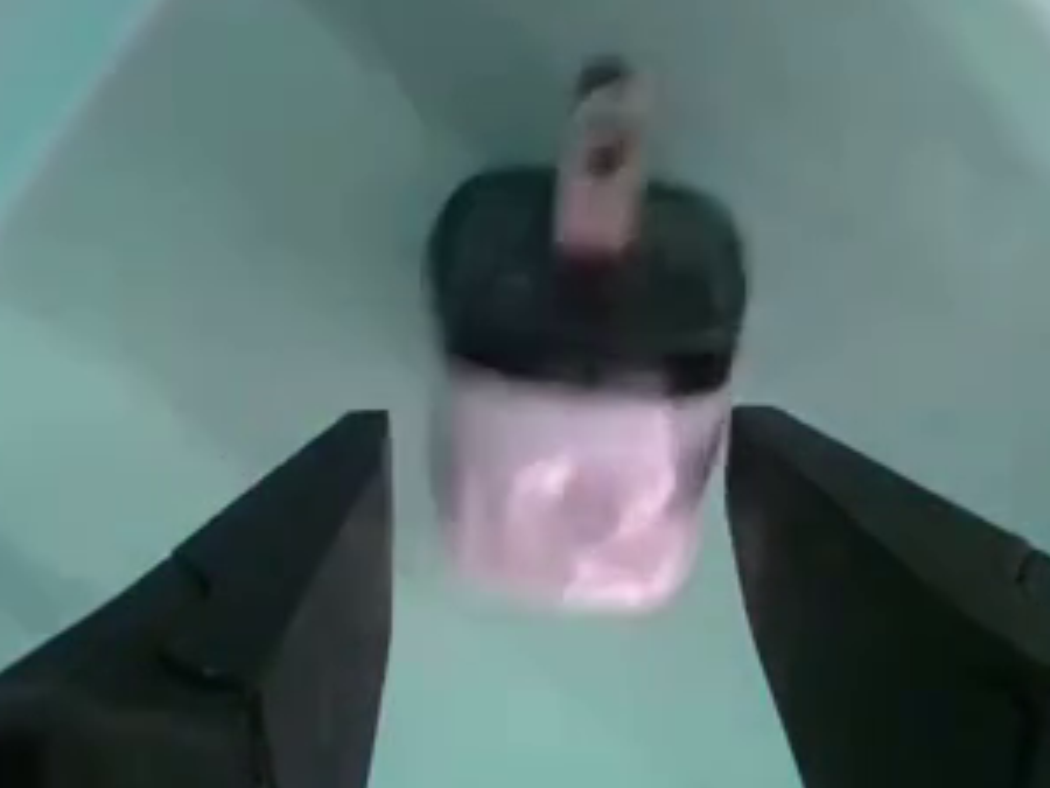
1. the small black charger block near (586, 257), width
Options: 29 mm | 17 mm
29 mm
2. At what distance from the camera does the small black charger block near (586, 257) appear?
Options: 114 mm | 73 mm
114 mm
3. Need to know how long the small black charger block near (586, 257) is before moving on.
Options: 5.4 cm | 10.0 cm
5.4 cm
